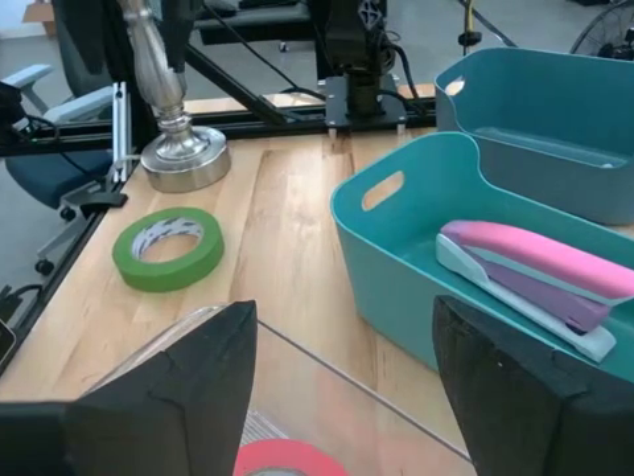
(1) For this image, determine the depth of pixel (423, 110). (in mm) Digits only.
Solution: 685
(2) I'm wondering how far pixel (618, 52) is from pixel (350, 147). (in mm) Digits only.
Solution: 2336
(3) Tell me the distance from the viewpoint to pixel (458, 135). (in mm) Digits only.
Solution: 407
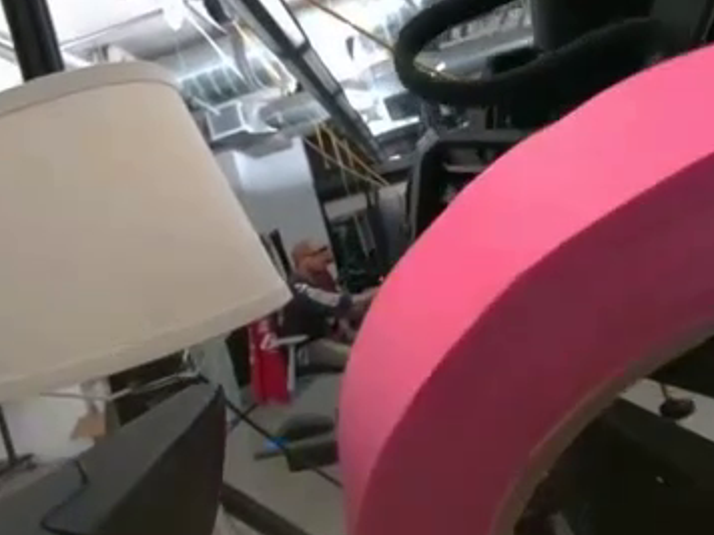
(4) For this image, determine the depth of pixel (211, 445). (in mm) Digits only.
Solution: 91
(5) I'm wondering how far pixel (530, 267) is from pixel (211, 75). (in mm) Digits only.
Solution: 5083
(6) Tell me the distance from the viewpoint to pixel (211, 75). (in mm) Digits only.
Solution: 4823
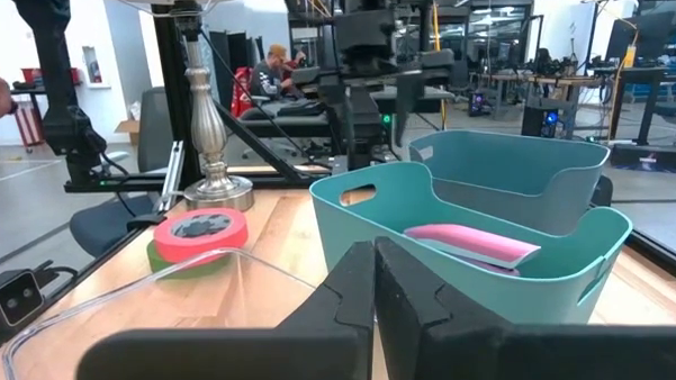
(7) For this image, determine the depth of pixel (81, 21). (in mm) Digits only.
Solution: 4617
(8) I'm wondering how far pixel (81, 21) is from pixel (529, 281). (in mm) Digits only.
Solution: 5970
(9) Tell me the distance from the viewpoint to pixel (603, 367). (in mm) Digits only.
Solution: 35
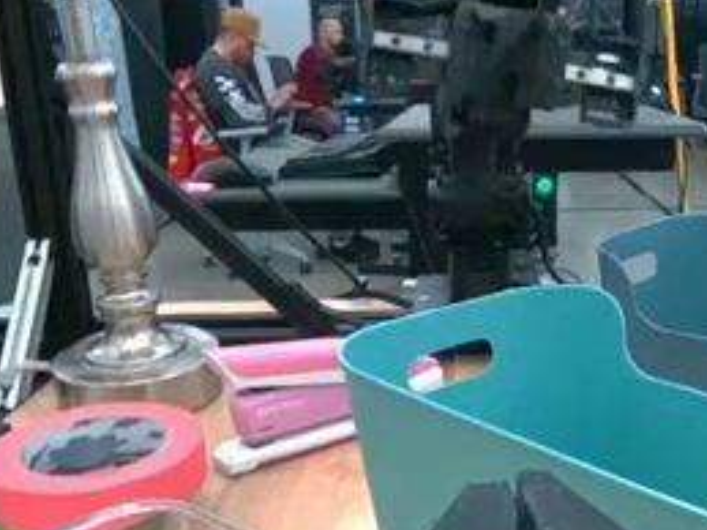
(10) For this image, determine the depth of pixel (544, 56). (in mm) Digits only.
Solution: 539
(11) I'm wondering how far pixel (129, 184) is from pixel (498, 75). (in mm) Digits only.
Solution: 279
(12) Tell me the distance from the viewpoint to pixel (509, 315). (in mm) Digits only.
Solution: 442
